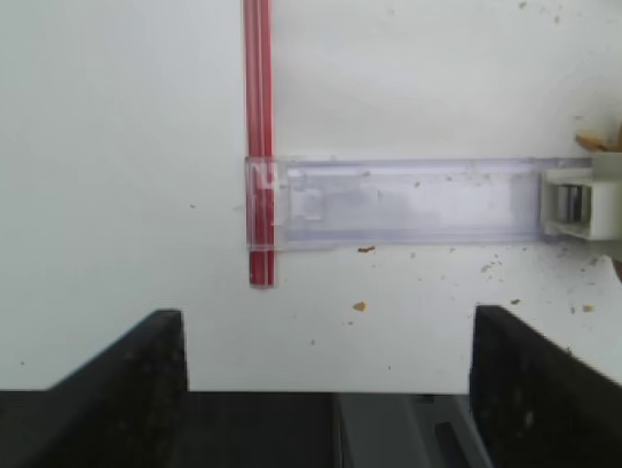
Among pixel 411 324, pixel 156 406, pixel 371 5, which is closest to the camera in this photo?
pixel 156 406

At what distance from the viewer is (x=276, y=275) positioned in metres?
0.24

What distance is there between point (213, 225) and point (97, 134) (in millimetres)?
61

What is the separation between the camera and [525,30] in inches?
8.77

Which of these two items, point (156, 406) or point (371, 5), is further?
point (371, 5)

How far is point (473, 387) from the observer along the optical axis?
11.7 centimetres

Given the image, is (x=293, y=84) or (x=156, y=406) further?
(x=293, y=84)

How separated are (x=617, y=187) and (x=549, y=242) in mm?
55

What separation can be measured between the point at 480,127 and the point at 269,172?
0.294ft

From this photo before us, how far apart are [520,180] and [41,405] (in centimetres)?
20.2

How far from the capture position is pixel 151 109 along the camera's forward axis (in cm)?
23.4

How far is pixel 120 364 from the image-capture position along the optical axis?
9.3cm

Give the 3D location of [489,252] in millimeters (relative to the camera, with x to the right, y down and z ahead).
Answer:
(76, 8, 239)

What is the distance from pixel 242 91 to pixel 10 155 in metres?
0.10

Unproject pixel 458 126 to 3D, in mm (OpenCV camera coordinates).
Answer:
(61, -44, 230)

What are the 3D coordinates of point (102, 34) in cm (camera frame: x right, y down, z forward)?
(-8.5, -8.1, 23.0)

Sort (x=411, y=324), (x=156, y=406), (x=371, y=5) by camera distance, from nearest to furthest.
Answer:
(x=156, y=406) < (x=371, y=5) < (x=411, y=324)

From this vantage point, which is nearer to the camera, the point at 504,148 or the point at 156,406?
the point at 156,406

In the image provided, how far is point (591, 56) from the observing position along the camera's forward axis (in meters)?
0.22

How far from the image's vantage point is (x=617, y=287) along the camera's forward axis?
23.9 cm

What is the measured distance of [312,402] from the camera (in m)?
0.82

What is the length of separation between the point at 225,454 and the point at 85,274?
711mm

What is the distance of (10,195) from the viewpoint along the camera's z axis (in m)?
0.24
